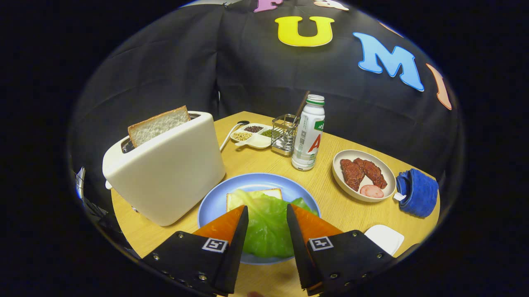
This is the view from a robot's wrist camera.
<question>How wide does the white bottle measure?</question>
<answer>A grasp on the white bottle requires a jaw opening of about 56mm.</answer>
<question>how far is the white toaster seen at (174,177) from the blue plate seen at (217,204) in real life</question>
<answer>From the blue plate to the white toaster it is 102mm.</answer>
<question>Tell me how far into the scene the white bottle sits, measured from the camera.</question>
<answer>The camera sees the white bottle at a depth of 282mm.</answer>
